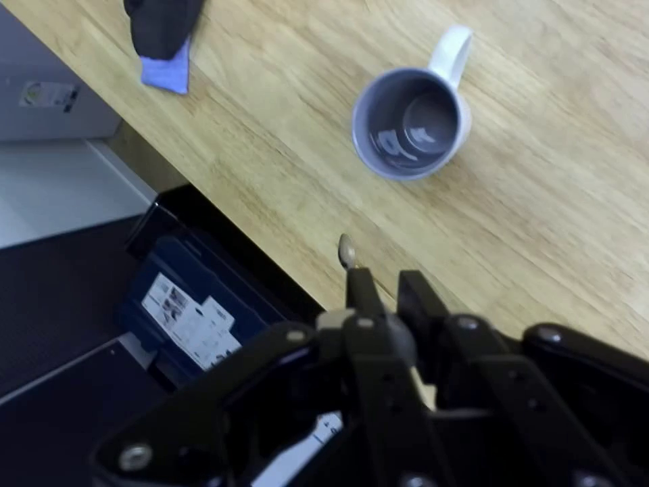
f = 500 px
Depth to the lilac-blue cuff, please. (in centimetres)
approx. 57.9 cm

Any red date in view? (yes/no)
no

